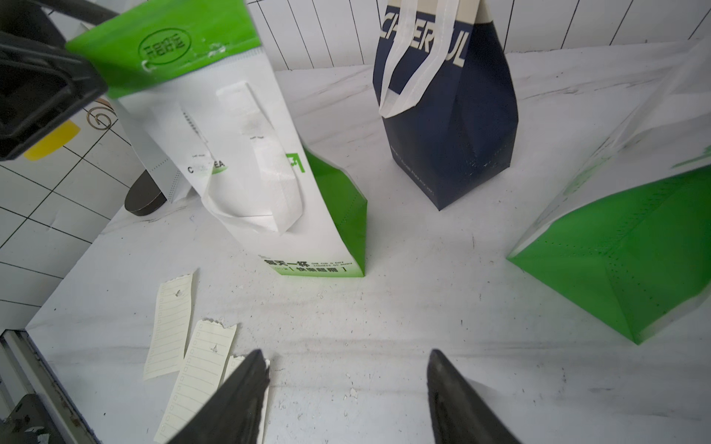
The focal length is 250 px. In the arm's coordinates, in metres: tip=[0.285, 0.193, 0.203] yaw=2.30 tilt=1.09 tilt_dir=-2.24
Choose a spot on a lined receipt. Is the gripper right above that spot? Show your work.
Lined receipt: pixel (174, 301)
Going straight down, the gripper lands at: (406, 388)
Gap right in the picture ≈ -0.338 m
Gap up in the picture ≈ 0.108 m
Picture right, in the arm's axes = (cos(yaw), sin(yaw)) = (cos(2.30), sin(2.30)) = (-0.666, 0.746)
Picture up, in the arm's axes = (-sin(yaw), cos(yaw)) = (-0.746, -0.666)
Move = gap right × picture right + gap up × picture up = -0.338 × (-0.666, 0.746) + 0.108 × (-0.746, -0.666) = (0.145, -0.324) m
Target = tip + move = (0.285, 0.193) + (0.145, -0.324) = (0.430, -0.131) m
Length of the move = √(0.145² + (-0.324)²) = 0.355 m
Lined up (within 0.02 m)? 0.355 ≥ 0.02, so no
